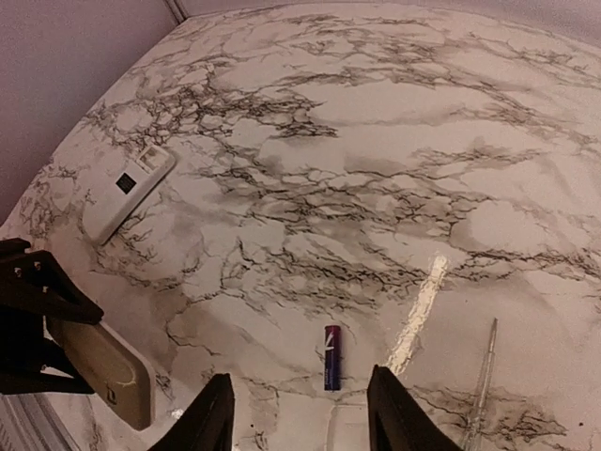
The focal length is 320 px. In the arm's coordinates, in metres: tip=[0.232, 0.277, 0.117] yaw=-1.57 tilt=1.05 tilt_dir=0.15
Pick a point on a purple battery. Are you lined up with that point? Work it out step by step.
Purple battery: at (332, 331)
Spot straight below the gripper: (343, 395)
Error right in the picture ≈ -0.004 m
Error up in the picture ≈ 0.042 m
Picture right, in the arm's axes = (cos(yaw), sin(yaw)) = (cos(-1.57), sin(-1.57)) = (0.001, -1.000)
Picture up, in the arm's axes = (-sin(yaw), cos(yaw)) = (1.000, 0.001)
Move = error right · picture right + error up · picture up = -0.004 · (0.001, -1.000) + 0.042 · (1.000, 0.001) = (0.042, 0.004) m
Goal = tip + move = (0.232, 0.277) + (0.042, 0.004) = (0.274, 0.281) m
Length of the move = √(0.042² + 0.004²) = 0.042 m
Lined up (within 0.02 m)? 0.042 ≥ 0.02, so no
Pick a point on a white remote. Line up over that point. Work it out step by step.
White remote: at (126, 192)
Spot straight below the gripper: (343, 395)
Error right in the picture ≈ -0.218 m
Error up in the picture ≈ 0.199 m
Picture right, in the arm's axes = (cos(yaw), sin(yaw)) = (cos(-1.57), sin(-1.57)) = (0.001, -1.000)
Picture up, in the arm's axes = (-sin(yaw), cos(yaw)) = (1.000, 0.001)
Move = error right · picture right + error up · picture up = -0.218 · (0.001, -1.000) + 0.199 · (1.000, 0.001) = (0.199, 0.218) m
Goal = tip + move = (0.232, 0.277) + (0.199, 0.218) = (0.431, 0.495) m
Length of the move = √(0.199² + 0.218²) = 0.295 m
Lined up before the move (within 0.02 m)? 0.295 ≥ 0.02, so no
